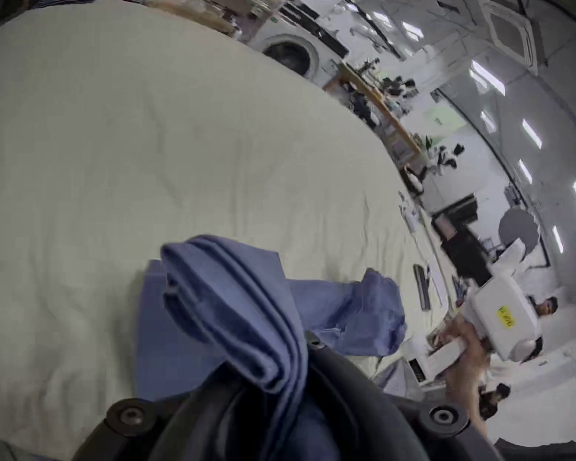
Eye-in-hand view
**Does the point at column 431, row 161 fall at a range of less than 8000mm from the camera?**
Yep

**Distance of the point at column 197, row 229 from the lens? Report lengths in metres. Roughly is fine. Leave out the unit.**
0.23

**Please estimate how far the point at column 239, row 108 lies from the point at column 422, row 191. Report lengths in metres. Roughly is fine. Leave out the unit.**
4.41

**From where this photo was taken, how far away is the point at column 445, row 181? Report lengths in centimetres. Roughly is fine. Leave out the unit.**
372

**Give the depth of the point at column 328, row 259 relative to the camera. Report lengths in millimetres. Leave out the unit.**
364

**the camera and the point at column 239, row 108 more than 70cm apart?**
Nope

